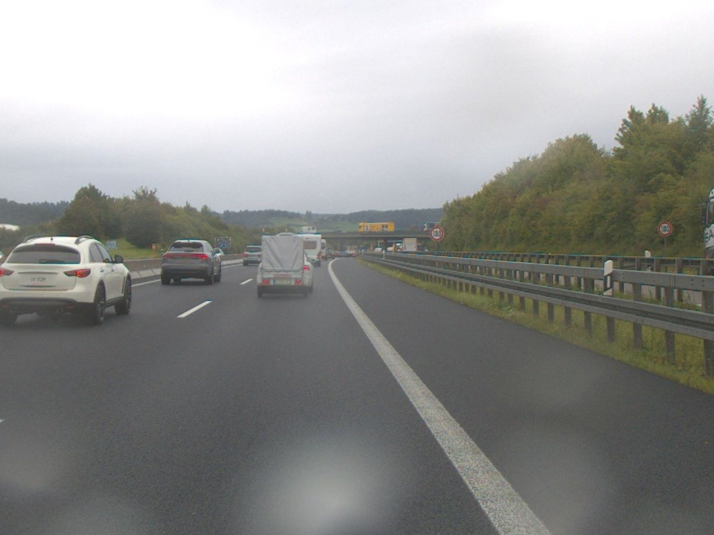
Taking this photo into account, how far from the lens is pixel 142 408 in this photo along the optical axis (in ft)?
29.2

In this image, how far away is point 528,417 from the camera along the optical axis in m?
8.73

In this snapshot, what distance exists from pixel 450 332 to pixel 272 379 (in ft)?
22.5

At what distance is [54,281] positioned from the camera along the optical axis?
16.6m

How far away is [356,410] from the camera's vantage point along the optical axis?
891 cm

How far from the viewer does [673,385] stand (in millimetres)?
10663

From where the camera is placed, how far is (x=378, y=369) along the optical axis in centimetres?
1183

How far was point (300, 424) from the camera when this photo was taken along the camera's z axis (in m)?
8.16

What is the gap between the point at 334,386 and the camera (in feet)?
34.2

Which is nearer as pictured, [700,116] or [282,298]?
[282,298]

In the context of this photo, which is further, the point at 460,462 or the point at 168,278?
the point at 168,278

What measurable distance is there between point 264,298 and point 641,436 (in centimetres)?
1993

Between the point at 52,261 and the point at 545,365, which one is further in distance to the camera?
the point at 52,261

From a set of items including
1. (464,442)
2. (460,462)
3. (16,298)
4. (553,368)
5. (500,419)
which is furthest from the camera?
(16,298)

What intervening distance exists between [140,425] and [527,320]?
12513 millimetres

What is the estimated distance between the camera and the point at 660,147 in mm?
67421

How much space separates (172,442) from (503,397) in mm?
3822

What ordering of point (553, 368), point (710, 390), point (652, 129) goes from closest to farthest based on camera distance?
point (710, 390) → point (553, 368) → point (652, 129)

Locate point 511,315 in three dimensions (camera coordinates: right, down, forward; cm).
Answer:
(343, 100, 2108)

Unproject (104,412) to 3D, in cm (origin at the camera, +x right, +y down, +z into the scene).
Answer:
(-231, 126, 854)

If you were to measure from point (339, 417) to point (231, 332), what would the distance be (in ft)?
27.8

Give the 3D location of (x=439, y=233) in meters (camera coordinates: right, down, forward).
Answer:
(4.44, -1.74, 50.74)

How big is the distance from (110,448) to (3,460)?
2.51 ft
